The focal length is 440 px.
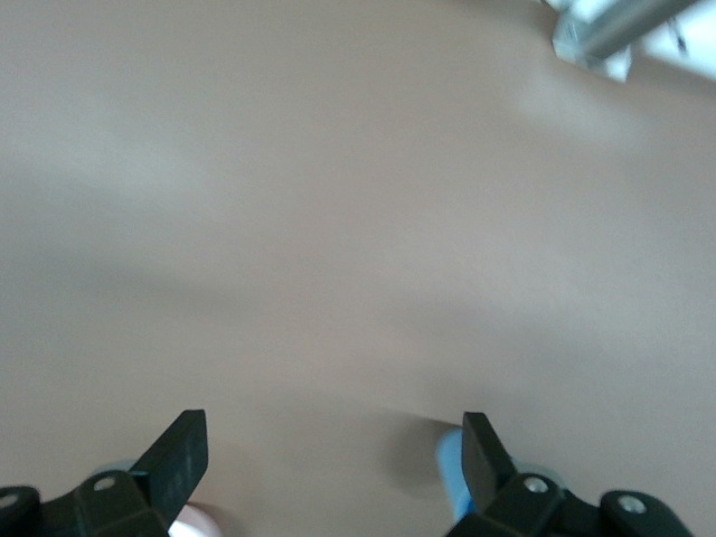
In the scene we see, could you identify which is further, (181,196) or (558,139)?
(558,139)

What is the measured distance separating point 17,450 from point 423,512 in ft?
1.30

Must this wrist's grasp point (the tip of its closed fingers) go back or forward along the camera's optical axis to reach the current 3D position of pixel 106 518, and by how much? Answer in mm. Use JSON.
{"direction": "back", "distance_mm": 71}

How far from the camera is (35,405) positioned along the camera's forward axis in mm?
404

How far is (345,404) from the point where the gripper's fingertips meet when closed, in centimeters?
27.5

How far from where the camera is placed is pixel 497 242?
43.4cm

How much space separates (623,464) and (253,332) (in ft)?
1.36

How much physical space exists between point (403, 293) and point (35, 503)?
1.142 feet

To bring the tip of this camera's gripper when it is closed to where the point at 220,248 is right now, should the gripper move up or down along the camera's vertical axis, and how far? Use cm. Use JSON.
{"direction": "up", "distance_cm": 8.5}

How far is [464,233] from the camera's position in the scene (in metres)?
0.43

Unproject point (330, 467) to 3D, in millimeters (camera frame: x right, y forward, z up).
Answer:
(-31, 433, -194)

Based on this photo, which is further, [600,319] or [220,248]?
[600,319]

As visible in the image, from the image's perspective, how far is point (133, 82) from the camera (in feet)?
1.29

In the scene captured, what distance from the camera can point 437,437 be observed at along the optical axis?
441 mm

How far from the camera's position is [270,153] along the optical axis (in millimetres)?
408

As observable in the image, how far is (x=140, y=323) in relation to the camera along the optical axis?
40.8 cm

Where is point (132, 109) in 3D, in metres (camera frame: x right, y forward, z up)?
(-0.210, 0.395, 0.151)

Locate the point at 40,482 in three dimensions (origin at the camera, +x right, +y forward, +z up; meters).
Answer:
(-0.304, 0.409, -0.199)

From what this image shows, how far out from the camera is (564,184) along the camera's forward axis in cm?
43.6

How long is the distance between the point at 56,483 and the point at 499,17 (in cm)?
62.0

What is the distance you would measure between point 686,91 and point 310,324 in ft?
1.48

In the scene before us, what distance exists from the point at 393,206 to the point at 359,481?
0.912 feet

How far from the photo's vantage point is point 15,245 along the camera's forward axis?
0.39m

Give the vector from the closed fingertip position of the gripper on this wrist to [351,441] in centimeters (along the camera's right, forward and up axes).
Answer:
(0.1, 26.9, -10.6)
